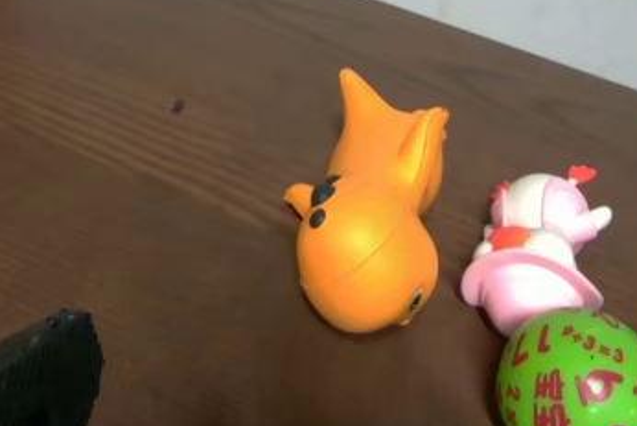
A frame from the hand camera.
### To bring the orange toy animal to the green ball, is the motion to the right or to the left in the image?
Right

### Which vertical image direction gets the gripper out of the way of the green ball?
Up

### Relative to the orange toy animal, is the green ball up or down in the image?
Down

